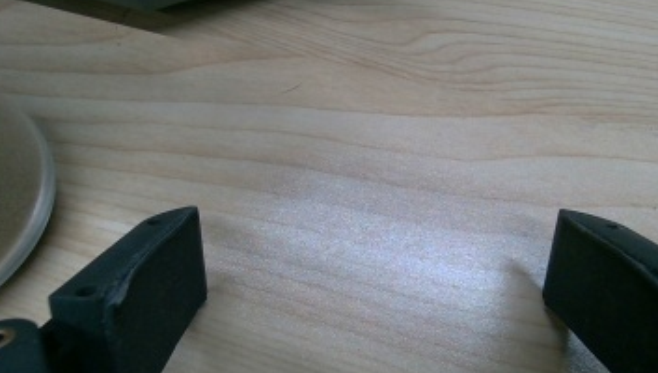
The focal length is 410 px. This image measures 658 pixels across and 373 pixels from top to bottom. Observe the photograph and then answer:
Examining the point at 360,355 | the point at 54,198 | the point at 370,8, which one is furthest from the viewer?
the point at 370,8

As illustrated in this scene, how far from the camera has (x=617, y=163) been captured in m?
0.15

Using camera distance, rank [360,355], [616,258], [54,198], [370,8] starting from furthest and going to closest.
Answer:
[370,8], [54,198], [360,355], [616,258]

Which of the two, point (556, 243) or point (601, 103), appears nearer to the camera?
point (556, 243)

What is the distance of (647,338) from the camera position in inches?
2.65

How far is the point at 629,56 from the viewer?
174mm

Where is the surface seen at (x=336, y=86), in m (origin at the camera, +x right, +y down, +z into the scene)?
(0.003, -0.044, 0.180)

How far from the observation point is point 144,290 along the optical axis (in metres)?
0.07

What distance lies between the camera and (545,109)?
0.540 feet

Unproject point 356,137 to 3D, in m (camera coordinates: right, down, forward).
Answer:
(0.011, -0.020, 0.166)

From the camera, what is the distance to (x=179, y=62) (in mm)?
195

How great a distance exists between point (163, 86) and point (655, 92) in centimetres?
21.2

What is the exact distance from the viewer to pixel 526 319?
12.6 centimetres

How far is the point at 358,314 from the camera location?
13.2 centimetres

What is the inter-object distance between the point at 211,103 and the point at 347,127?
6.2cm

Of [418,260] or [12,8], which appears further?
[12,8]

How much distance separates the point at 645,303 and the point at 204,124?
0.16 metres

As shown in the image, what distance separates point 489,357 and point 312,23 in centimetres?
16.5

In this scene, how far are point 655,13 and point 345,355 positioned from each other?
20.6 cm

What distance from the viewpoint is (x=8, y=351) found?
5.6cm

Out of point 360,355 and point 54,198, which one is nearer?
point 360,355

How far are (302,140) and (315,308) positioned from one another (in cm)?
6.9

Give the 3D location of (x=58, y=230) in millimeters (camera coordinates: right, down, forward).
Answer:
(-104, 17, 156)
